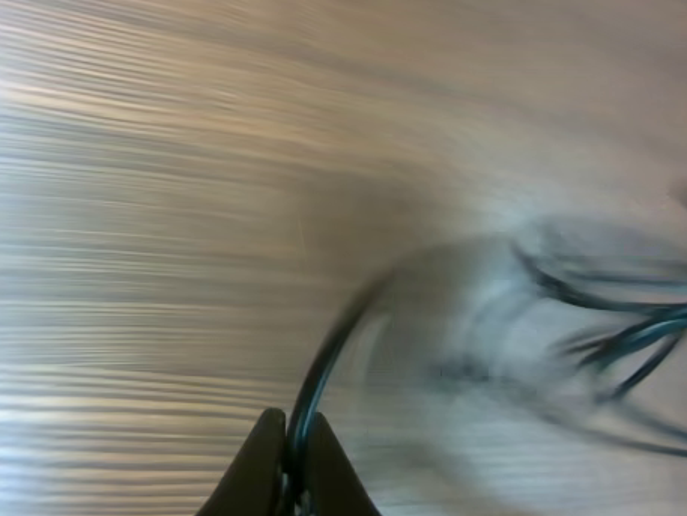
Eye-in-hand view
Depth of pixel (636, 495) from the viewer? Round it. Roughly 0.40m
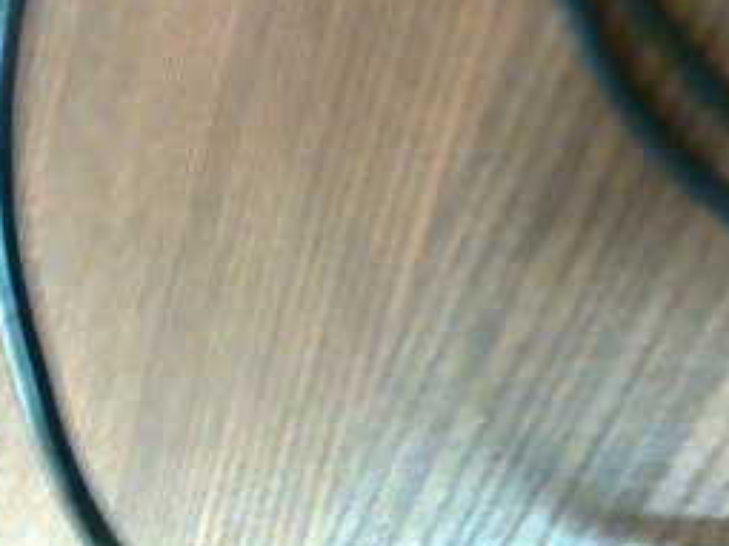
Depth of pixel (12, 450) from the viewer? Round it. Roughly 0.22m
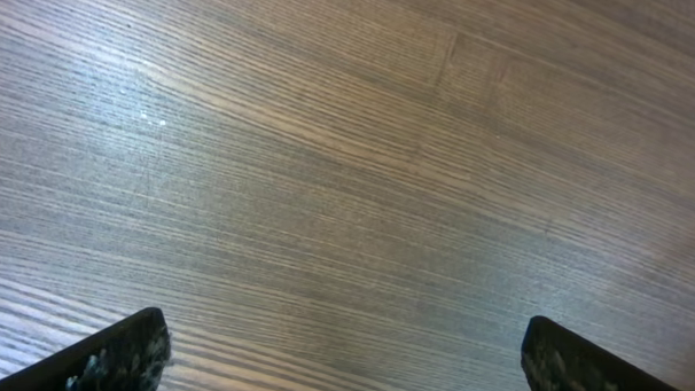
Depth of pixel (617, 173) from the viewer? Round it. Roughly 0.25m
